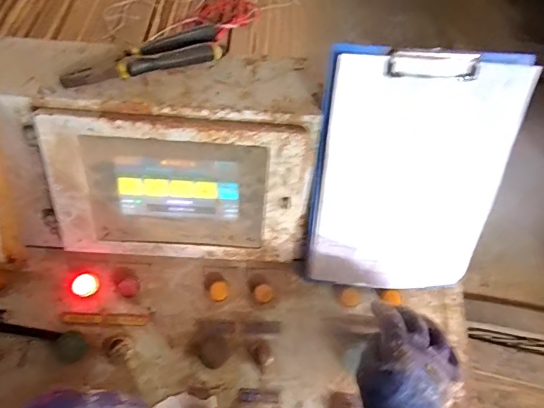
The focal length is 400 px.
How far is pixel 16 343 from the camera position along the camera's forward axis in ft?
1.70

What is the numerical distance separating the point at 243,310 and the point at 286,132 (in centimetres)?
25.3

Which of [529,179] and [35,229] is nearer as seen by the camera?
[35,229]

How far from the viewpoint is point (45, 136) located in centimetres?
46.2

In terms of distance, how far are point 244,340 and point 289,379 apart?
7.7 centimetres

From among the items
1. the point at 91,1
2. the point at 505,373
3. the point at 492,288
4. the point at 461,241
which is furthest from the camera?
the point at 91,1

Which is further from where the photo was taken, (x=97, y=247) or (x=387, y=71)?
(x=97, y=247)

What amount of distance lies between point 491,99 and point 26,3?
2491 millimetres

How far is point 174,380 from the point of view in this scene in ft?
1.68

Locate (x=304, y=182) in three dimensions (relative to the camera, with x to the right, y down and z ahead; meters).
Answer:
(0.040, -0.026, 0.490)

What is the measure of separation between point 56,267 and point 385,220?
0.45 meters

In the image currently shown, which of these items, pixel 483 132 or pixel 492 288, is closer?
pixel 483 132

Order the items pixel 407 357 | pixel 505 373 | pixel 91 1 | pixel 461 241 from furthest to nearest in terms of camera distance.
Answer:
pixel 91 1 → pixel 505 373 → pixel 461 241 → pixel 407 357

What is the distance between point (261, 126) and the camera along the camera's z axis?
463 mm

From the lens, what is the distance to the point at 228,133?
455mm

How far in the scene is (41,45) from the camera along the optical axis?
504mm

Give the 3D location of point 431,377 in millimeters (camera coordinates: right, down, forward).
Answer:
(159, 174, 399)

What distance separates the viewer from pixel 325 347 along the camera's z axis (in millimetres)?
535

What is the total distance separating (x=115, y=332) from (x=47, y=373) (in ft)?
0.29

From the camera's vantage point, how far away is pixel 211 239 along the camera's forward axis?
54.2cm

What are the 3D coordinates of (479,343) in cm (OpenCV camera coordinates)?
(73.8, 49.8, 142.2)

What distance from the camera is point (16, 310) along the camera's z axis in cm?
53.5

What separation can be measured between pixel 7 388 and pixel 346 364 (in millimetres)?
430
